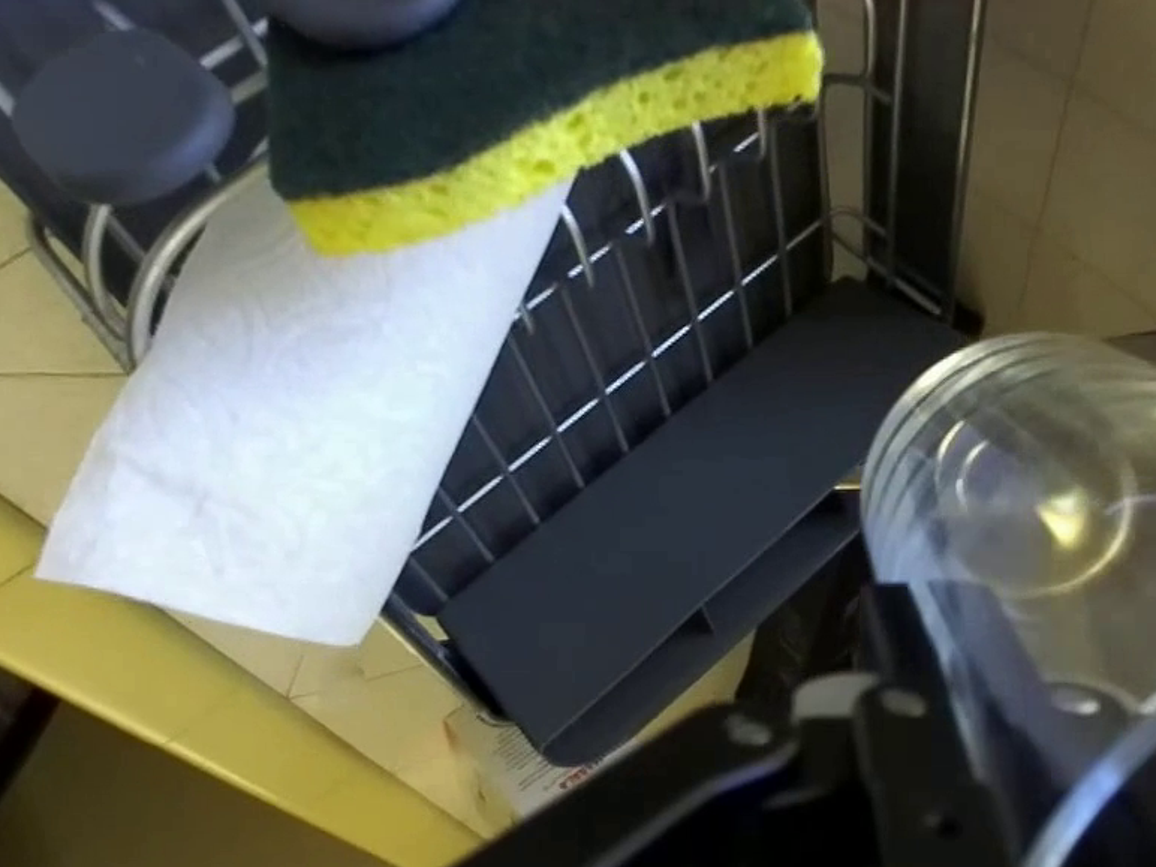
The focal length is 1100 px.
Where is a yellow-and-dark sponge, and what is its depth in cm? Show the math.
Location: (426, 129)
Edge pixels: (270, 145), (821, 72)
Span in the image = √((821 − 270)² + (145 − 72)²) = 556 px
True span ≈ 11.4 cm
Distance from the camera = focal length × true span ÷ span in the image = 1100 × 11.4 ÷ 556 = 22.6 cm
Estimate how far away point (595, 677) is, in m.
0.521
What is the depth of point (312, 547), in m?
0.266
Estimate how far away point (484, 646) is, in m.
0.545
